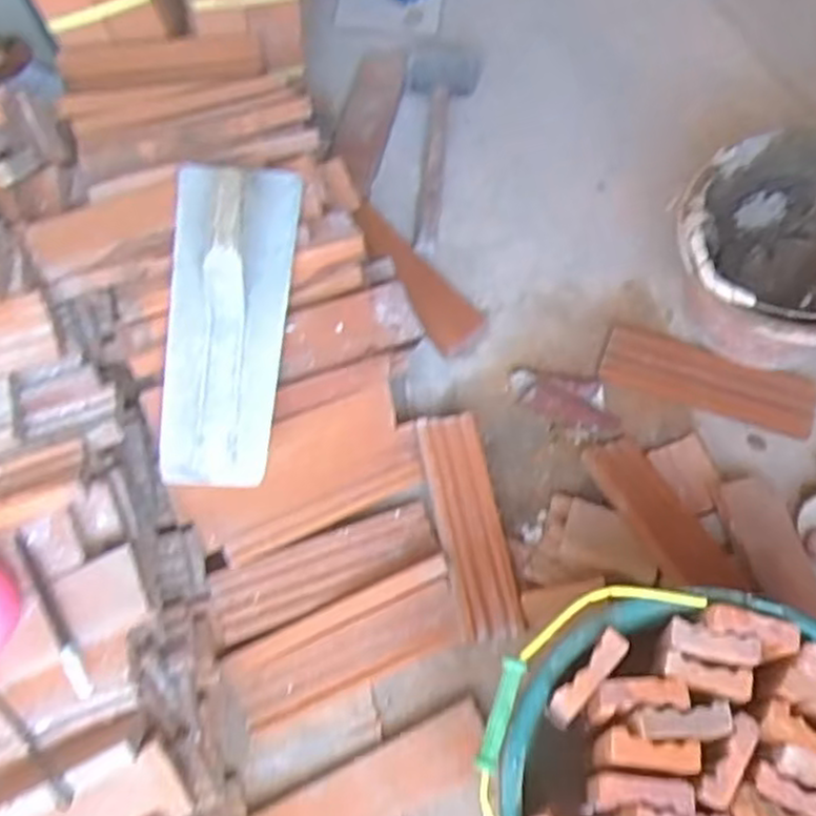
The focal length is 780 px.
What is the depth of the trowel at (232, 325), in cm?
67.4
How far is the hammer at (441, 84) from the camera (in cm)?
100.4
